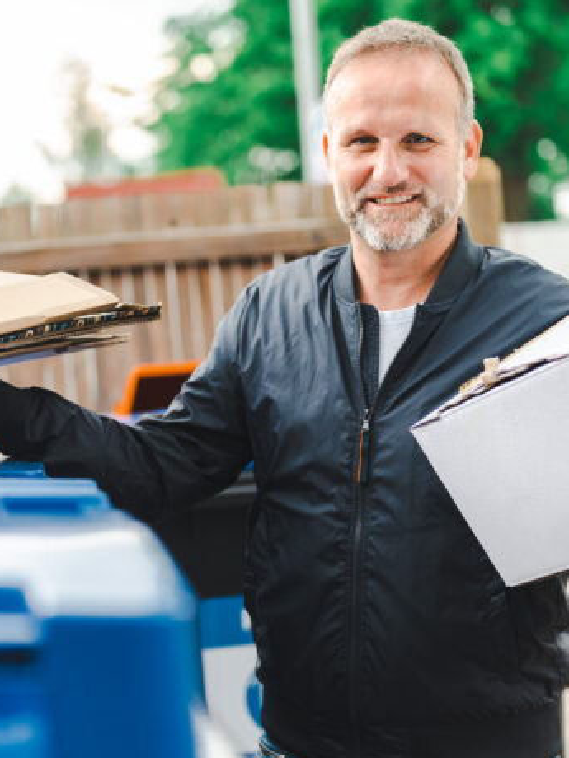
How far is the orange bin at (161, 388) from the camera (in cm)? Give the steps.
Edge pixels: (113, 413), (199, 362)
Real size ≈ 25.2 cm
Size in the image = √((199 − 113)² + (413 − 362)²) = 100 px
Focal length ≈ 1200 px
Distance from the camera = focal length × real size ÷ size in the image = 1200 × 25.2 ÷ 100 = 302.4 cm
